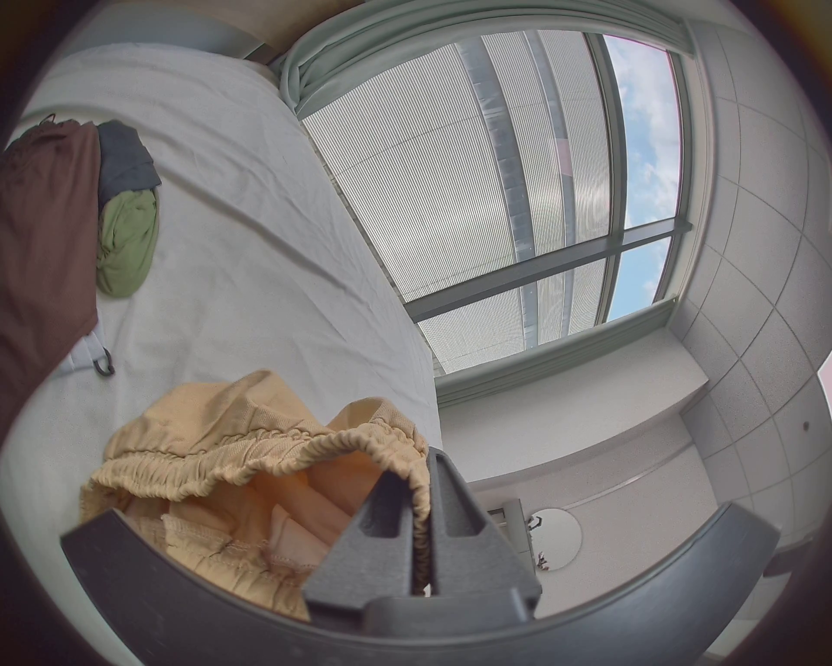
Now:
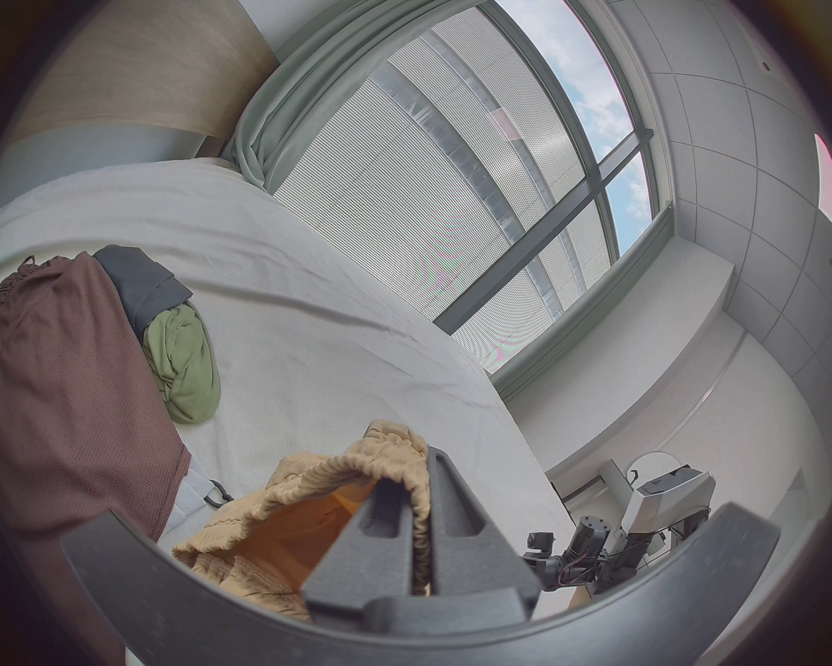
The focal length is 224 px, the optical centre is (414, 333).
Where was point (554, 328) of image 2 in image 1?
[516, 358]
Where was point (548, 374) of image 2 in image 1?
[493, 398]
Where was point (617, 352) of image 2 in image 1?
[565, 406]
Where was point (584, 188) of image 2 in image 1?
[602, 244]
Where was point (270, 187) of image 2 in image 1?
[300, 112]
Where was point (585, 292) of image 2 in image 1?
[561, 338]
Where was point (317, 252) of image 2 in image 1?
[313, 190]
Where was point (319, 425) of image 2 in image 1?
[219, 344]
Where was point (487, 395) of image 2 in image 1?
[422, 391]
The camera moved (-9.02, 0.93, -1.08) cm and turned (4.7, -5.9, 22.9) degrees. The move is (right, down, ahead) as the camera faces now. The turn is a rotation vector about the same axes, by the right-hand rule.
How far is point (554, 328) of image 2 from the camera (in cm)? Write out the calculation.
Same point in image 1: (516, 358)
Lens distortion: too large to triangulate
Depth ≈ 167.3 cm
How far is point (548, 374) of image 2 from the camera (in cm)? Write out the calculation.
Same point in image 1: (493, 398)
Lens distortion: too large to triangulate
Depth ≈ 191.7 cm
